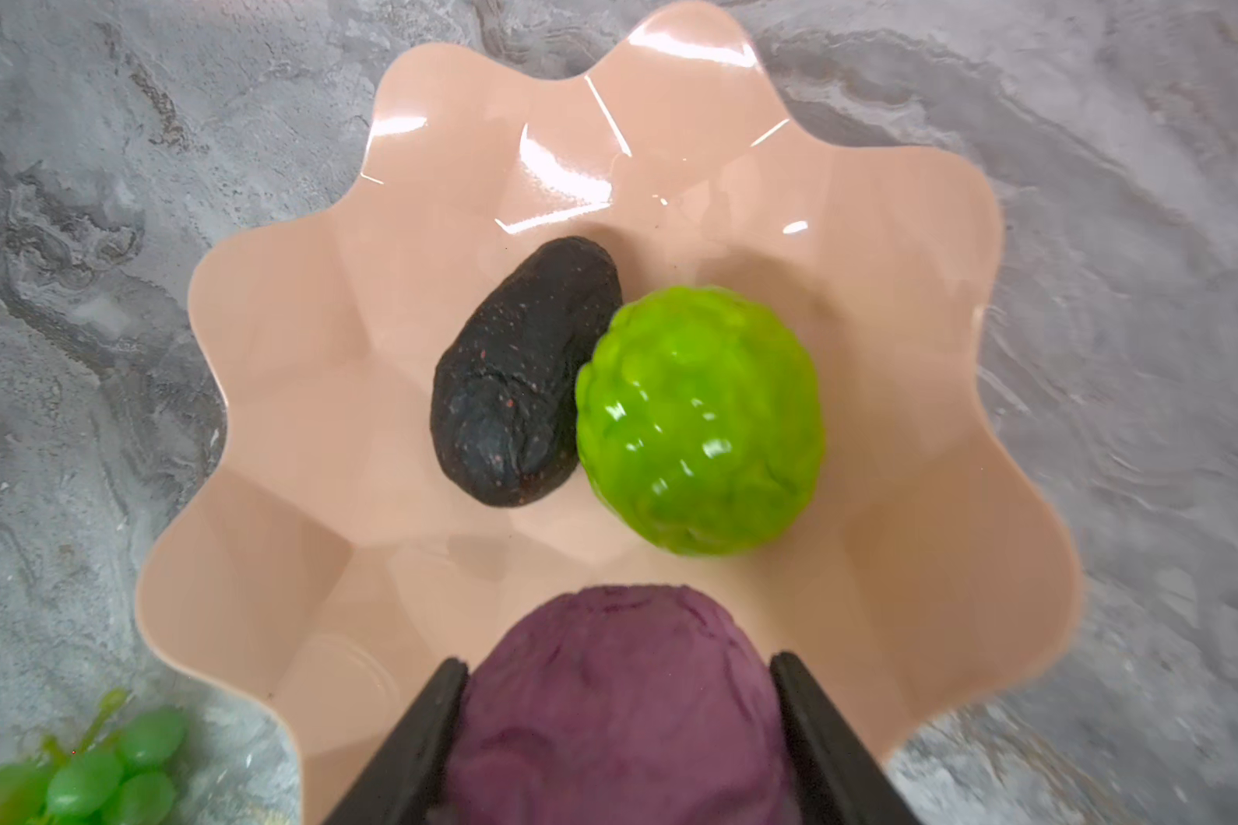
Query: If they were exactly equal in size, which would fill less of the frame: the dark avocado or the small dull-purple ball near 617,737?
Result: the dark avocado
Query: If this photo were turned upside down, which would then appear lower in it: the dark avocado or the small dull-purple ball near 617,737?
Result: the dark avocado
Query: Sorting by position in the frame with the highest in the image listed first, which of the small dull-purple ball near 617,737 or the dark avocado comes first?
Result: the dark avocado
Query: Moving straight at a fixed speed, which of the small dull-purple ball near 617,737 or the bumpy lime-green ball near 699,423 would take the camera more seconds to touch?
Result: the bumpy lime-green ball
